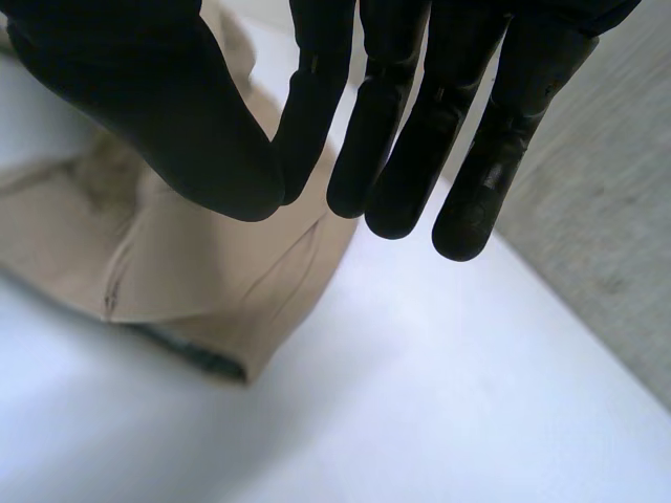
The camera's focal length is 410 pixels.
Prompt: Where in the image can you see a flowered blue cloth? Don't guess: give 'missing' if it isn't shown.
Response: missing

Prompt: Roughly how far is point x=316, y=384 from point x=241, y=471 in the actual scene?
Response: 7.9 centimetres

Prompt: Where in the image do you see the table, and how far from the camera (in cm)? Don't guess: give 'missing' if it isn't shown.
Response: x=419, y=398, 31.8 centimetres

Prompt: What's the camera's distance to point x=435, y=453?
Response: 28.7 centimetres

